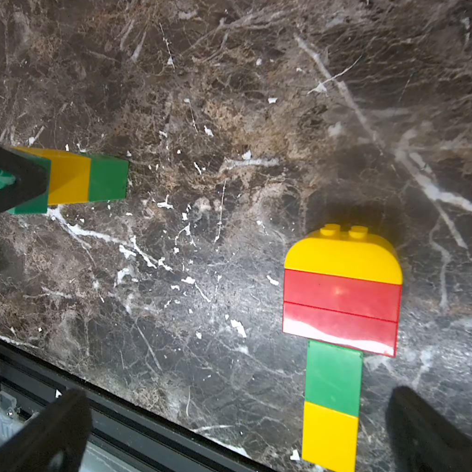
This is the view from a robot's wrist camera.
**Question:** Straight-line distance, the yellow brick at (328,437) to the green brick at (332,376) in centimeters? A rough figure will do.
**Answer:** 4 cm

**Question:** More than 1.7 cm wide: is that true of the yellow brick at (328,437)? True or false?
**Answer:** True

